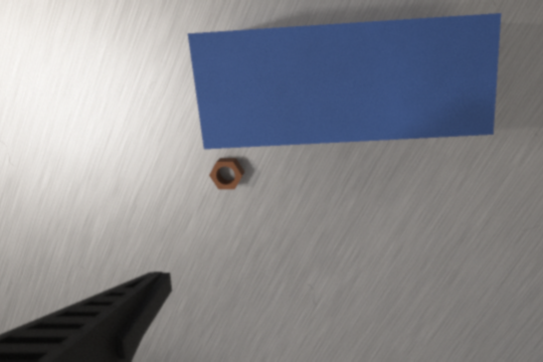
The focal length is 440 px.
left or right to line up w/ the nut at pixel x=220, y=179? left
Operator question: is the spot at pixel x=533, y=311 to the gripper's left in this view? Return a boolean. false
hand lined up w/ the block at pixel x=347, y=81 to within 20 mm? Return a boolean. false
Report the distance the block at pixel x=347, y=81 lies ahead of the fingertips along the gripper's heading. Roughly 0.077 m ahead of the tips.
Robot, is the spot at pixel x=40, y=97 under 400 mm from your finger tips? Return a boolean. true
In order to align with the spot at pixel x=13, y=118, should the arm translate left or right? My answer: left.
